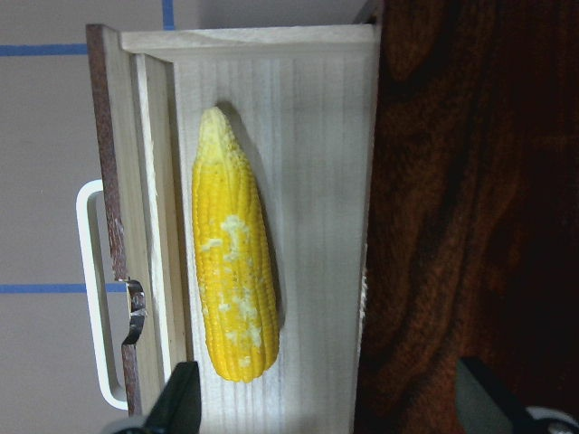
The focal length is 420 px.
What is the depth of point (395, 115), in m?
0.178
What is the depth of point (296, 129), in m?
0.281
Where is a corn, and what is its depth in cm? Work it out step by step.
Location: (235, 272)
Endpoints: (214, 108), (249, 382)
Span in the image = sqrt((249 - 214)^2 + (382 - 108)^2) = 276 px
True span ≈ 17.1 cm
Distance = focal length * true span / span in the image = 420 * 17.1 / 276 = 26.0 cm
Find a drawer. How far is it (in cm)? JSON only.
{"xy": [316, 181], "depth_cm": 28.8}
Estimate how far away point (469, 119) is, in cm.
17.9
